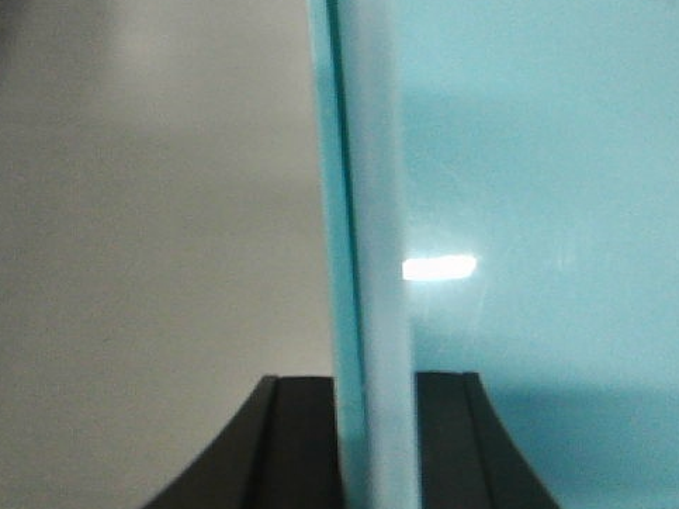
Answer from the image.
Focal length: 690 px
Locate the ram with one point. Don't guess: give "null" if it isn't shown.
null
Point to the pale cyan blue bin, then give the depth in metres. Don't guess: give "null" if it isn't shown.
column 596, row 193, 0.17 m
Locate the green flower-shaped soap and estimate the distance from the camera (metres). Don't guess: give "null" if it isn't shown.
null
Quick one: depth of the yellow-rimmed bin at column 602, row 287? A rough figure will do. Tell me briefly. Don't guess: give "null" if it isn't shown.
null
